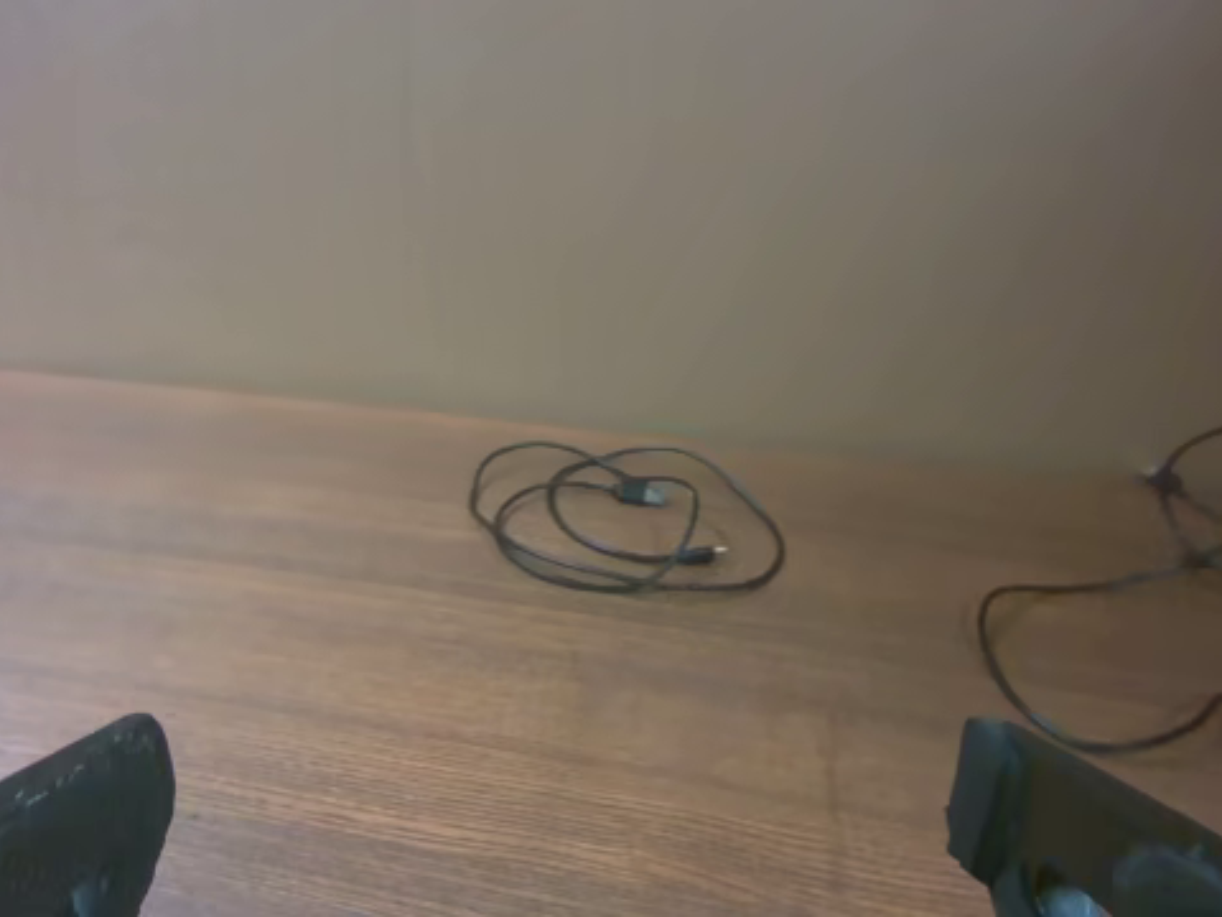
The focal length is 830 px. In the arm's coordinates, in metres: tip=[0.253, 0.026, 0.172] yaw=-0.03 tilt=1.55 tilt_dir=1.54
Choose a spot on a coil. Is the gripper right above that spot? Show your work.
Coil: at (622, 518)
Spot straight below the gripper: below the image
Error right in the image ≈ 0.038 m
Error up in the image ≈ 0.380 m
Image right, in the arm's axes = (cos(yaw), sin(yaw)) = (cos(-0.03), sin(-0.03)) = (1.000, -0.030)
Image up, in the arm's axes = (-sin(yaw), cos(yaw)) = (0.030, 1.000)
Move = error right · image right + error up · image up = 0.038 · (1.000, -0.030) + 0.380 · (0.030, 1.000) = (0.049, 0.379) m
New position = tip + move = (0.253, 0.026) + (0.049, 0.379) = (0.302, 0.405) m
Distance to move = √(0.049² + 0.379²) = 0.382 m
Lined up (within 0.02 m)? 0.382 ≥ 0.02, so no
